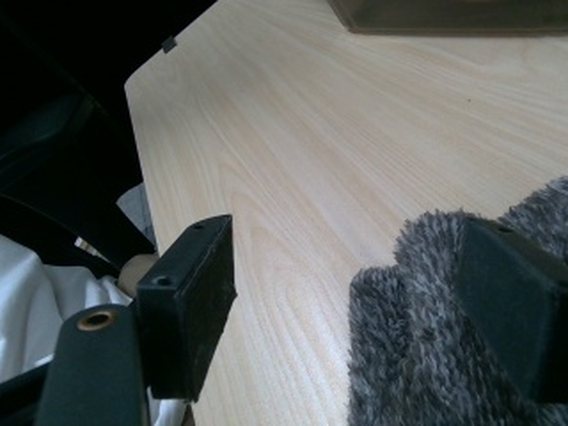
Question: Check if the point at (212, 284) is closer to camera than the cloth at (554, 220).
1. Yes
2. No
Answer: 1. Yes

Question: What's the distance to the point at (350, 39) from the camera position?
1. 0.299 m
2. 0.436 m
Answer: 1. 0.299 m

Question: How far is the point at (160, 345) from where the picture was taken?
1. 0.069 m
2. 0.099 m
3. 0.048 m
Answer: 1. 0.069 m

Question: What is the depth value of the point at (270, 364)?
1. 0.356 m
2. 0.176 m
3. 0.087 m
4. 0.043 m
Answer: 2. 0.176 m

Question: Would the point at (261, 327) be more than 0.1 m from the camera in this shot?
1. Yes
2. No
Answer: 1. Yes

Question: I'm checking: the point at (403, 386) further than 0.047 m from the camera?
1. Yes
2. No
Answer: 1. Yes

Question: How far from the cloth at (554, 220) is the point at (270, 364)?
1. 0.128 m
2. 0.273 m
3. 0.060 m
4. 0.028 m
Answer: 1. 0.128 m

